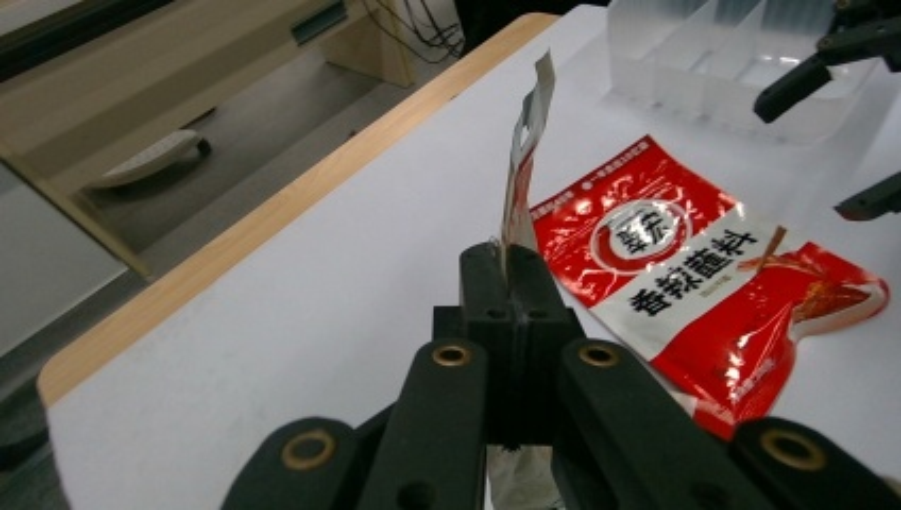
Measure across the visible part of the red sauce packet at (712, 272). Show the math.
Real size: about 20.6 cm
Endpoints: (608, 164), (793, 355)
Size in the image = sqrt((793 - 608)^2 + (355 - 164)^2) = 266 px
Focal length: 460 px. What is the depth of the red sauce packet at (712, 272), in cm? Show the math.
Distance = focal length * real size / size in the image = 460 * 20.6 / 266 = 35.6 cm
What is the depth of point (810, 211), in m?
0.37
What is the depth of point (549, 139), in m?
0.49
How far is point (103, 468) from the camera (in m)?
0.34
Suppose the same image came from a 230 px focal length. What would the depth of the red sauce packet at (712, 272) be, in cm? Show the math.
Distance = focal length * real size / size in the image = 230 * 20.6 / 266 = 17.8 cm
